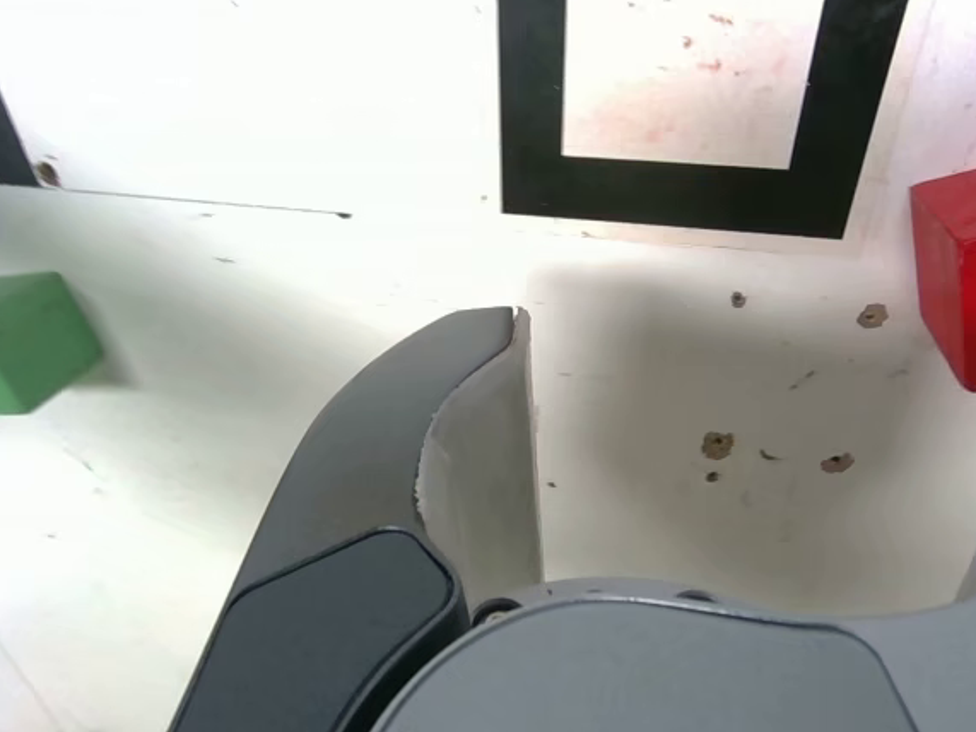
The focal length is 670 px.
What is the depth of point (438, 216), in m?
0.208
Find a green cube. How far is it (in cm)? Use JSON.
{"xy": [31, 341], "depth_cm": 24.5}
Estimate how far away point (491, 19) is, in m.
0.174
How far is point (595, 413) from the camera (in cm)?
23.5
